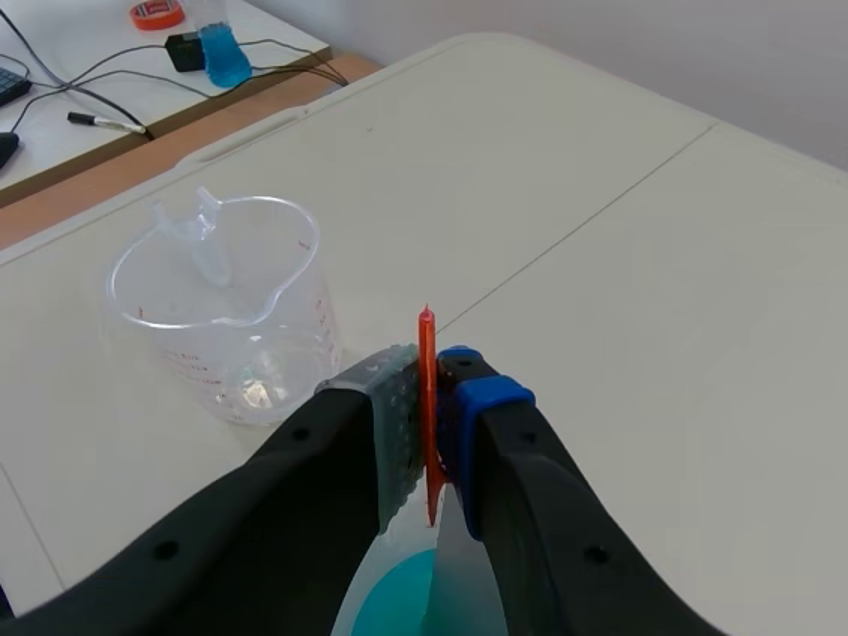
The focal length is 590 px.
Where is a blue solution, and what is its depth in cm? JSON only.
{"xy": [228, 66], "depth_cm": 92.5}
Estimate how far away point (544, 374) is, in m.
0.330
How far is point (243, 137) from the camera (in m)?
0.491
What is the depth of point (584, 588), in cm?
6.0
